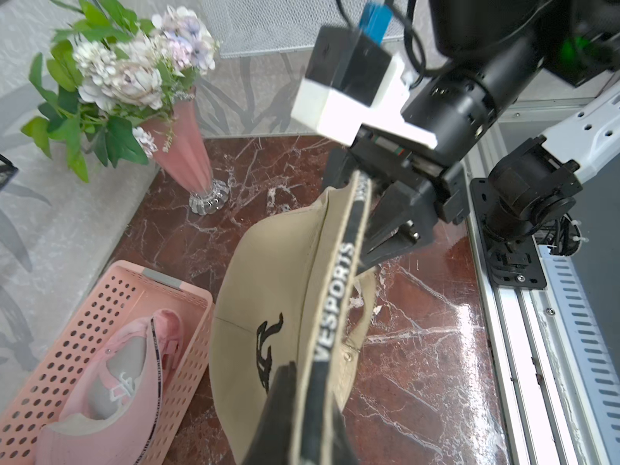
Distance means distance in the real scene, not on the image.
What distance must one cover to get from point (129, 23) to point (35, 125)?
0.612 ft

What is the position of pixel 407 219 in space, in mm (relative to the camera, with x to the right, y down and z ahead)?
(64, -8, 174)

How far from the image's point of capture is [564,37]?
0.173 metres

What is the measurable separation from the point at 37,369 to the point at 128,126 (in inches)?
13.62

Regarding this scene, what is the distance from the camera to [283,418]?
0.066 m

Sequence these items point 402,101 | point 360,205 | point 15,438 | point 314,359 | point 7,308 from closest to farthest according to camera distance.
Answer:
point 314,359, point 360,205, point 402,101, point 15,438, point 7,308

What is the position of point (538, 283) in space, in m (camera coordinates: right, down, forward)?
(0.332, 0.069, 0.392)

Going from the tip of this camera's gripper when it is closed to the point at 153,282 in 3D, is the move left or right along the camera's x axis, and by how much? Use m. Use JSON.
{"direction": "left", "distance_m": 0.259}

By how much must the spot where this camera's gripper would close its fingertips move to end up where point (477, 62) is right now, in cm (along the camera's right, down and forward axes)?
(11.5, -15.7, 8.3)

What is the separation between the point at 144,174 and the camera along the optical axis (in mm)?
648

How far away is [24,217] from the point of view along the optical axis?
0.435 meters

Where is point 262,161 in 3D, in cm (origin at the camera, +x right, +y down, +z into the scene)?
(-11.6, -16.3, 63.0)

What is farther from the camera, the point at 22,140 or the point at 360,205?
the point at 22,140

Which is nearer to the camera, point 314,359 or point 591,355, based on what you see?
point 314,359

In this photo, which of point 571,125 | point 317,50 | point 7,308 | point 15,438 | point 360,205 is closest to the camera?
point 360,205

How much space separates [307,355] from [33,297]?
2.060 ft

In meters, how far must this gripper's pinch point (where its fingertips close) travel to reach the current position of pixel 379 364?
0.324

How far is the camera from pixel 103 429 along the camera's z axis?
0.318 m

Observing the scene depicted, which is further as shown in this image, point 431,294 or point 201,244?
point 201,244

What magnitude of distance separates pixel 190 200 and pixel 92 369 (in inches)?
13.00

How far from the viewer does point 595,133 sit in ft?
0.974

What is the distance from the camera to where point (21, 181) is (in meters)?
0.430

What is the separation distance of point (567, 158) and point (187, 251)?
598 mm

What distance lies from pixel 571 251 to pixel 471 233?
136 millimetres

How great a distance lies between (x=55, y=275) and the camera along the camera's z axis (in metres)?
0.481

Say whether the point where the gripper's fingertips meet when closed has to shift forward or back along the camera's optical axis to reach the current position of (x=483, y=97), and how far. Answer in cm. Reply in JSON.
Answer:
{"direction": "forward", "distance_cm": 8.9}

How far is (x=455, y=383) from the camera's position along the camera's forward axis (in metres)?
0.353
